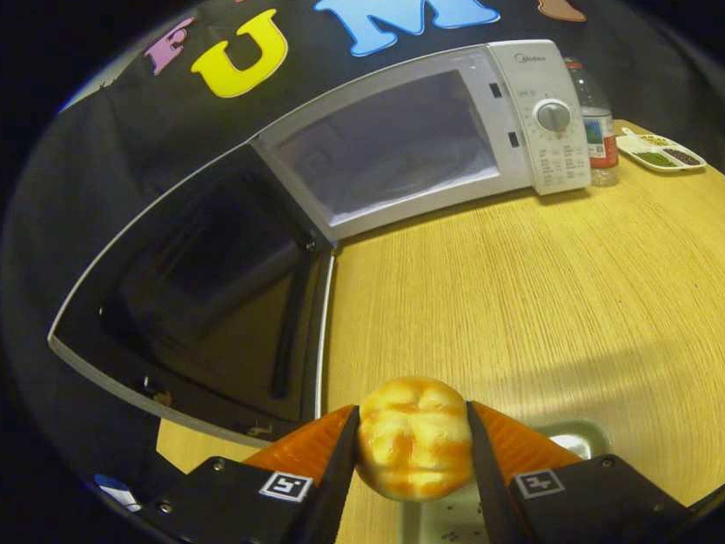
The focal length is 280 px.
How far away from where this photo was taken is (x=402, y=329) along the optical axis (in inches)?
10.50

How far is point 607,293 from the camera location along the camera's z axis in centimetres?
17.5

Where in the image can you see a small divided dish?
[661,153]

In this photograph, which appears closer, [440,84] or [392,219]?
[440,84]

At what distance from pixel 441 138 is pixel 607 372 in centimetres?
33.0

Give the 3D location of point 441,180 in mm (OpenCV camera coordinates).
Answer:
(98, -139, 346)

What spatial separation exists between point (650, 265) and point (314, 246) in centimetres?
38.3

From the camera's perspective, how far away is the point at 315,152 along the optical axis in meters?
0.336

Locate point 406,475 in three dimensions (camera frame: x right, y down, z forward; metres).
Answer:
(0.013, 0.093, 0.085)

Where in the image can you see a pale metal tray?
(450, 531)

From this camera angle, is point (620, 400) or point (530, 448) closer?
point (530, 448)

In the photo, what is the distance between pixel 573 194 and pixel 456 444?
1.173 ft

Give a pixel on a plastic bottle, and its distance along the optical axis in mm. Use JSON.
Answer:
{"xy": [598, 130], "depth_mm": 201}

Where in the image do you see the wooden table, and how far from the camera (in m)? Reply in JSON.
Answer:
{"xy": [590, 286], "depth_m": 0.189}

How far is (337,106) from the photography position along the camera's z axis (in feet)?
0.889

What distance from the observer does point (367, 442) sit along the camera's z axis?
0.103 m

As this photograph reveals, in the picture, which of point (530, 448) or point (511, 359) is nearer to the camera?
point (530, 448)

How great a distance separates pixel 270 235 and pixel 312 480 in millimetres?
279

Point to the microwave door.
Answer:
[198,303]

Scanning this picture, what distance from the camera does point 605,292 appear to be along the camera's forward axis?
0.580 feet

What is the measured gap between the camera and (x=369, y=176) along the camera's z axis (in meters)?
0.360

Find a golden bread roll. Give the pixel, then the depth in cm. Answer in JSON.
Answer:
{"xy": [413, 439], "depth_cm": 9.8}

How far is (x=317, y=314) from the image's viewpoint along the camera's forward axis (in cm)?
29.3
